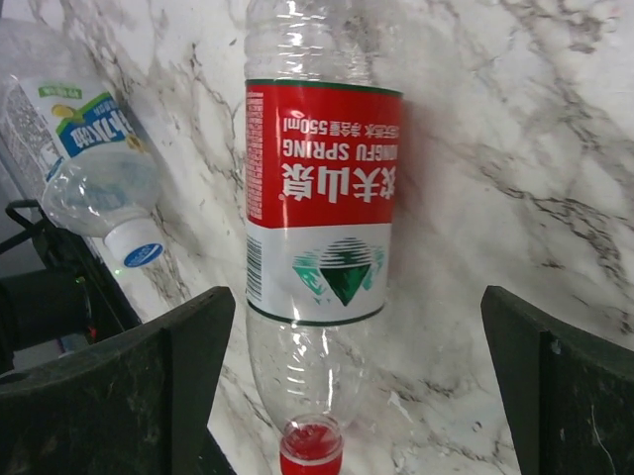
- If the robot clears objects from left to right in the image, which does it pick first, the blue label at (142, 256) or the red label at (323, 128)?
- The blue label.
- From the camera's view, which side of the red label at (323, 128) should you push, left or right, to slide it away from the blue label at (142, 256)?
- Left.
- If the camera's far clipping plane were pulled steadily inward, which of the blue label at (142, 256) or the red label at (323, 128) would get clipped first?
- The blue label.
